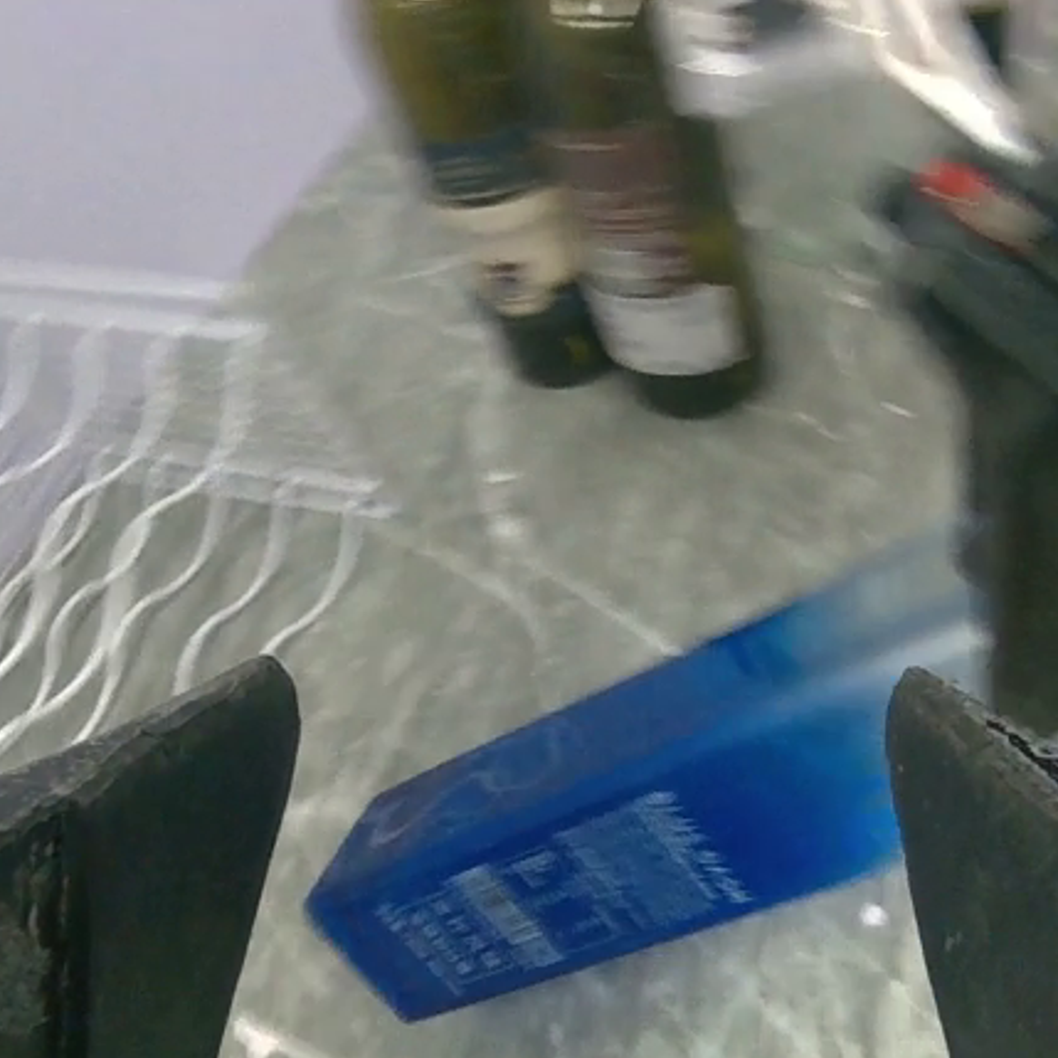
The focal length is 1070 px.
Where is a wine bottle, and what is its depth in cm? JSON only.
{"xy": [637, 151], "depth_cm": 38.3}
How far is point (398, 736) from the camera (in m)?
0.45
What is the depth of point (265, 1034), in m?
0.39
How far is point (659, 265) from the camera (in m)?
0.43
